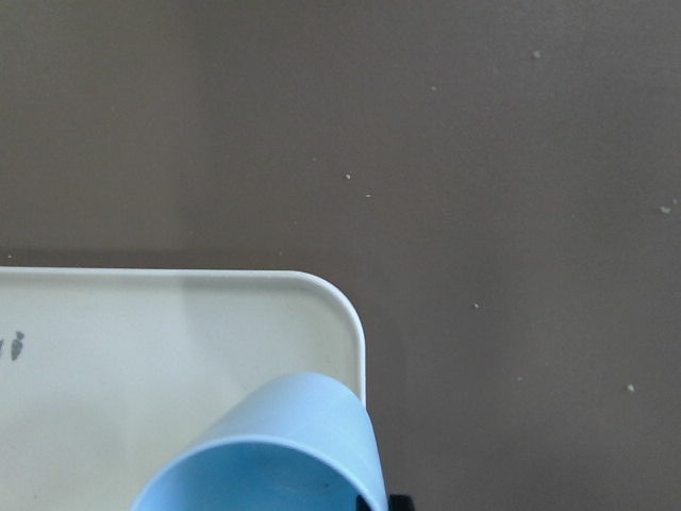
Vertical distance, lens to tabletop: 22.8 centimeters
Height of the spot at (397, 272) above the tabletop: 0.0 centimeters
